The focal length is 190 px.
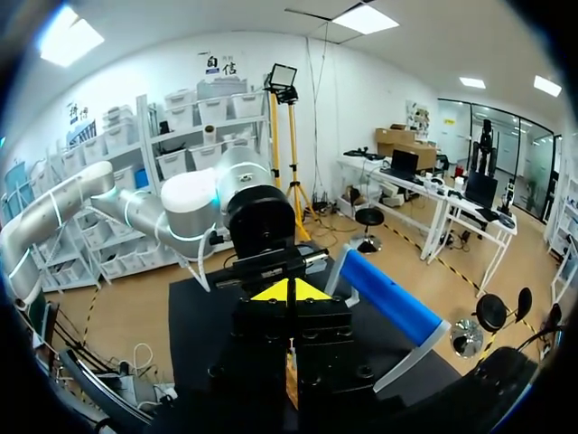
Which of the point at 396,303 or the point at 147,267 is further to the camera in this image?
the point at 147,267

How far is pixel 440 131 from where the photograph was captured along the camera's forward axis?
402.9 centimetres

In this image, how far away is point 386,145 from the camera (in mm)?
2830

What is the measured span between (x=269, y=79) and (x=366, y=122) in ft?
6.923

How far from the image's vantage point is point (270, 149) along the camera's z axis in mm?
1730

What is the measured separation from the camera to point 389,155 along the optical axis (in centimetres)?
289.1

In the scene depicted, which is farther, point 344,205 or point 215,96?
point 344,205

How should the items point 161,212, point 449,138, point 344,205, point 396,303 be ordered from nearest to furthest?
point 396,303 → point 161,212 → point 344,205 → point 449,138

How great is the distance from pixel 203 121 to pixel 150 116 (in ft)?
2.322

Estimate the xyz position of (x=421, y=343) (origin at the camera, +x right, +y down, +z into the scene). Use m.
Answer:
(0.225, 0.230, 0.216)

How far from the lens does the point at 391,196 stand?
272.0 centimetres

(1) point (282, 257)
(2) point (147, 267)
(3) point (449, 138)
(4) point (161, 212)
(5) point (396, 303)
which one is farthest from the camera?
(3) point (449, 138)

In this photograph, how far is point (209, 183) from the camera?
1.007 ft

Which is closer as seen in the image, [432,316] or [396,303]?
[432,316]

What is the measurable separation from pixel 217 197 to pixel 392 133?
3.211 metres

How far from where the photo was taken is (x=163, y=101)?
1.493 m

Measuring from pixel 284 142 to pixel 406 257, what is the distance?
6.539 ft

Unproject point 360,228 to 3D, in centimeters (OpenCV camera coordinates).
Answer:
(86.9, 21.1, 233.6)

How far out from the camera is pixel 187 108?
4.428ft

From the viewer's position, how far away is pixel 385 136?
2711 mm

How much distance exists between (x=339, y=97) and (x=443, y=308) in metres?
2.918

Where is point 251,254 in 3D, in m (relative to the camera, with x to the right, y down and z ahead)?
(-0.044, 0.045, 0.197)

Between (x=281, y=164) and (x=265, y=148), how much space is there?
351 millimetres
